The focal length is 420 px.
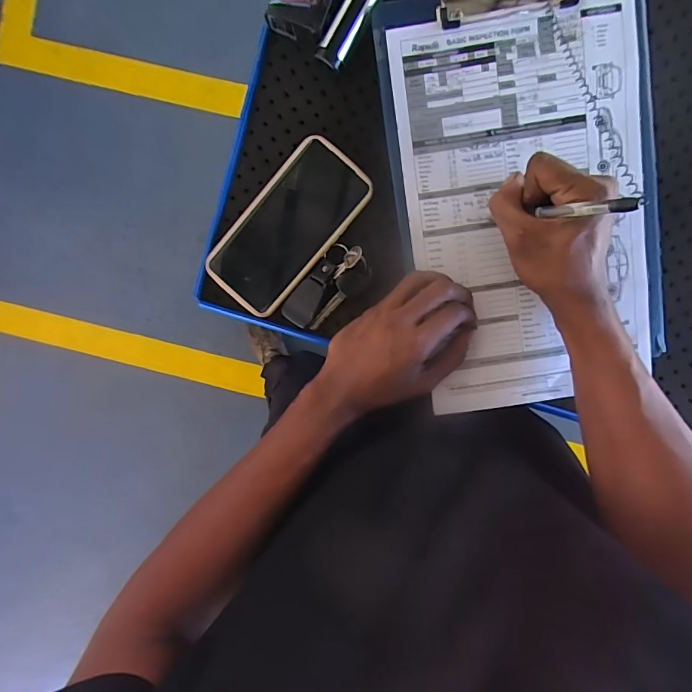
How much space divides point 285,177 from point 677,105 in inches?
14.44

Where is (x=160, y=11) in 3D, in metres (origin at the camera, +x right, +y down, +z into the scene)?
(-0.681, -1.229, 1.550)

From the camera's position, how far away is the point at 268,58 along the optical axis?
0.405m

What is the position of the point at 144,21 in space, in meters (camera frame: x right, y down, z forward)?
(-0.735, -1.188, 1.545)

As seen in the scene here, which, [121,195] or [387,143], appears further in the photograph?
[121,195]

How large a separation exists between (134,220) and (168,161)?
221 millimetres

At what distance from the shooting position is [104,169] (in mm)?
1366

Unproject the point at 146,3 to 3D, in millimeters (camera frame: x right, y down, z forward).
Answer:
(-735, -1259, 1553)

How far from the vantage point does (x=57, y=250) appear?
1.341 metres

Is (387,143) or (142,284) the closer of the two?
(387,143)

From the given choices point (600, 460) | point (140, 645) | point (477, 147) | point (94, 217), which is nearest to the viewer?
point (140, 645)

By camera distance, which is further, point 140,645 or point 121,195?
point 121,195

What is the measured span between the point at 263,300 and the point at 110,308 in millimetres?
1217

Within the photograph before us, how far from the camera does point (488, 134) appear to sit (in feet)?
1.233

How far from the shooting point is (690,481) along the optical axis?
0.299 meters

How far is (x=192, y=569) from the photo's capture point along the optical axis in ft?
1.089

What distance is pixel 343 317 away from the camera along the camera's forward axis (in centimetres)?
42.4

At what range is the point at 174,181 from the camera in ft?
4.507

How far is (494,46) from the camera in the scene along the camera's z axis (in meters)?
0.369

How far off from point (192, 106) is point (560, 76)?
52.61 inches

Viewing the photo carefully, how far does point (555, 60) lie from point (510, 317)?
0.739ft

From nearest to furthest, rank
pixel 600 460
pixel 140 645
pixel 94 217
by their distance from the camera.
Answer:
pixel 140 645, pixel 600 460, pixel 94 217

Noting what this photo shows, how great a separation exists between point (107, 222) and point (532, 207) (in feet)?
4.604
